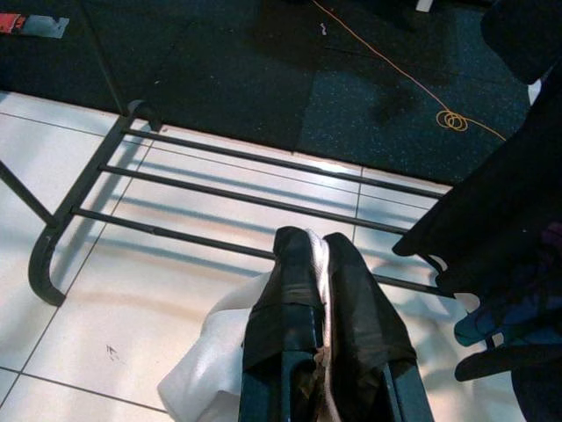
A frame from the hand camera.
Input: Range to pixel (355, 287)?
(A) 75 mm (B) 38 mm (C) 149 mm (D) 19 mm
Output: (A) 75 mm
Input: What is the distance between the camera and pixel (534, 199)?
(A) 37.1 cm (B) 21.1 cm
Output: (A) 37.1 cm
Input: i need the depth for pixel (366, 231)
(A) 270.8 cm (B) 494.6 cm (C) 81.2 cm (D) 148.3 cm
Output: (C) 81.2 cm
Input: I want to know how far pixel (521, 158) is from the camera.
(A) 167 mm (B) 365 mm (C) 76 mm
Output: (B) 365 mm
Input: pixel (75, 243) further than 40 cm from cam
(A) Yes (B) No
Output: (A) Yes
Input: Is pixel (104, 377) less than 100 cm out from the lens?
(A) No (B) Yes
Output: (B) Yes
